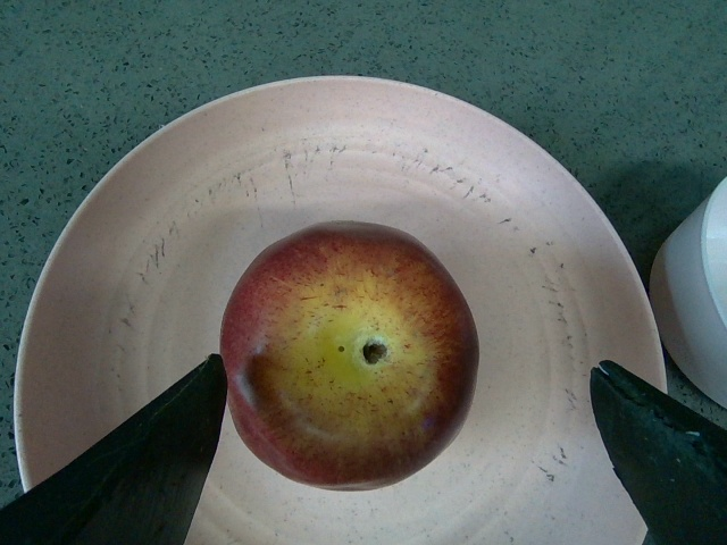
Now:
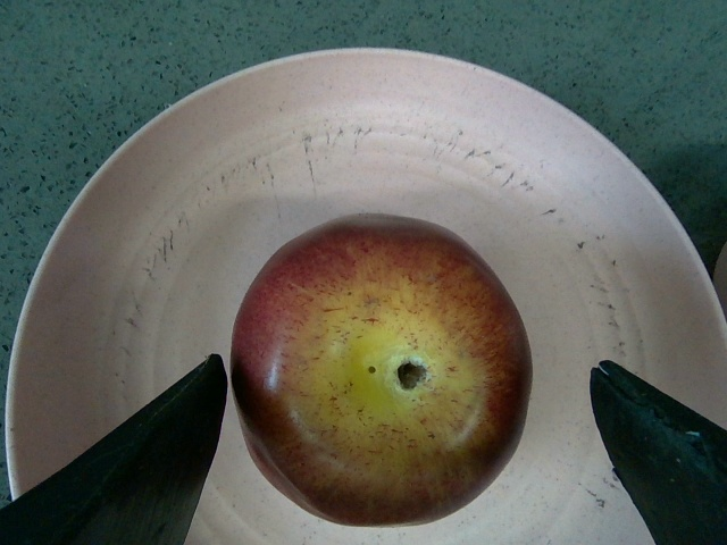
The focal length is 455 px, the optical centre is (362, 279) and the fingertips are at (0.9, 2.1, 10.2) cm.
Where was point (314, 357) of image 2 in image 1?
[292, 337]
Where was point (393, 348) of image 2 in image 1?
[359, 330]
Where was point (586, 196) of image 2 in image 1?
[537, 207]
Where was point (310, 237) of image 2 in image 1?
[289, 240]
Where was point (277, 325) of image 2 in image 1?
[261, 312]
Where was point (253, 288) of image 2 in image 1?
[240, 283]
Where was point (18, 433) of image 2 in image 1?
[25, 418]
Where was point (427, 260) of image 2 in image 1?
[387, 257]
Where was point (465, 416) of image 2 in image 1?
[418, 384]
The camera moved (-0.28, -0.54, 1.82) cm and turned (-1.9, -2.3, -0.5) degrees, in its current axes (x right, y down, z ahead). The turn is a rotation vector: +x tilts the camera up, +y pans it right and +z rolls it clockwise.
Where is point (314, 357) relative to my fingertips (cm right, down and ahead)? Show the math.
Match in image 1: (292, 337)
Lens distortion: small
With the camera's turn undone = (292, 337) rotated by (1.9, 2.3, 0.5) degrees = (310, 321)
Parallax in y = 321 - 357 = -36 px
Pixels from centre = 321 - 279 = 42 px
Depth = (focal length × move down - pixels from centre × move ahead) / parallax = (455 × (-0.54) - 42 × 1.82) / (-36) = (-245.7 - 76.44) / (-36) = -322.14 / (-36) = 8.9 cm
Right of the camera = (x - centre x) × depth / focal length = (314 - 362) × 8.9 / 455 = -0.9 cm
Down from the camera = (y - centre y) × depth / focal length = (357 - 279) × 8.9 / 455 = 1.5 cm
Offset = (right, down, depth) - fingertips = (-0.9, 1.5, 8.9) - (0.9, 2.1, 10.2) = (-1.8, -0.6, -1.3) cm
Between the fingers? maybe
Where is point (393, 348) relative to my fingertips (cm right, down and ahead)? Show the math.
Match in image 1: (359, 330)
Lens distortion: small
With the camera's turn undone = (359, 330) rotated by (1.9, 2.3, 0.5) degrees = (377, 315)
Parallax in y = 315 - 348 = -33 px
Pixels from centre = 315 - 279 = 36 px
Depth = (focal length × move down - pixels from centre × move ahead) / parallax = (455 × (-0.54) - 36 × 1.82) / (-33) = (-245.7 - 65.52) / (-33) = -311.22 / (-33) = 9.4 cm
Right of the camera = (x - centre x) × depth / focal length = (393 - 362) × 9.4 / 455 = 0.6 cm
Down from the camera = (y - centre y) × depth / focal length = (348 - 279) × 9.4 / 455 = 1.4 cm
Offset = (right, down, depth) - fingertips = (0.6, 1.4, 9.4) - (0.9, 2.1, 10.2) = (-0.3, -0.7, -0.8) cm
Between the fingers? yes
